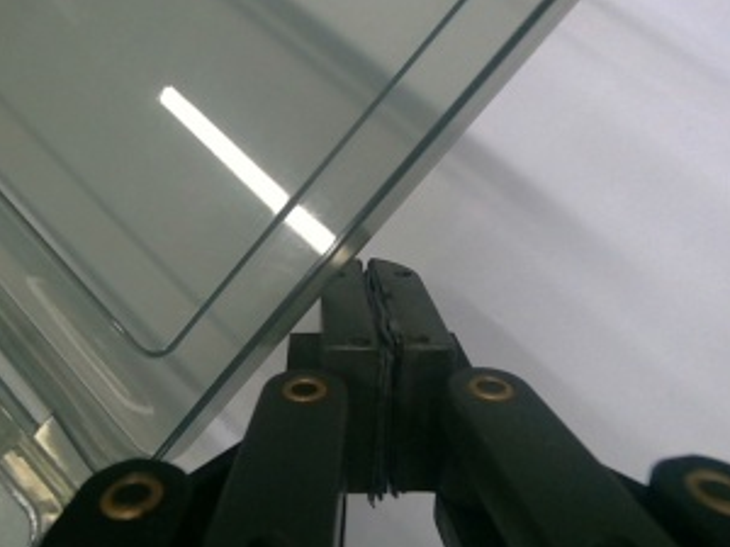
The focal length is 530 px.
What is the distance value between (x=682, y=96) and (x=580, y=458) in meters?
0.122

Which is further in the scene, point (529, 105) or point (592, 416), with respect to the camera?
point (529, 105)

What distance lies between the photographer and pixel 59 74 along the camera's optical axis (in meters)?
0.134

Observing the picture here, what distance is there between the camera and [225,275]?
10.2 centimetres

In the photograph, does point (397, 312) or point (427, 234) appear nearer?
point (397, 312)

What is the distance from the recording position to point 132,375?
95mm

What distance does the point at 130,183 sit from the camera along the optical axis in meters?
0.113

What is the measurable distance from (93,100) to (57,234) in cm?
4.1

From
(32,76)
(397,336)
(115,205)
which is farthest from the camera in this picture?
(32,76)

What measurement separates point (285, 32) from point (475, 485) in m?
0.122

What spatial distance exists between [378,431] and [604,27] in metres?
0.131

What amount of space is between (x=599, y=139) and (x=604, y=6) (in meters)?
0.043

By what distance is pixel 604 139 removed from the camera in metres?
0.139

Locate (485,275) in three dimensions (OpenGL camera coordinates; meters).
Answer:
(0.028, -0.001, -0.128)

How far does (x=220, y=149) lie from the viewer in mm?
133

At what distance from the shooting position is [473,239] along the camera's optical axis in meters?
0.130

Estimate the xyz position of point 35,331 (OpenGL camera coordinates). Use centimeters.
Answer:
(-6.5, -1.2, -9.9)

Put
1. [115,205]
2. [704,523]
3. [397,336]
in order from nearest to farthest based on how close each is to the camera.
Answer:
[704,523]
[397,336]
[115,205]

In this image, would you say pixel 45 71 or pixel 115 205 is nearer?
pixel 115 205

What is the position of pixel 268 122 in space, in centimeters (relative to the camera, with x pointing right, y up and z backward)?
(-2.5, 3.9, -13.6)

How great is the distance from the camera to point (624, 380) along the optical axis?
0.122 metres

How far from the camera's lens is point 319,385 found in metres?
0.071
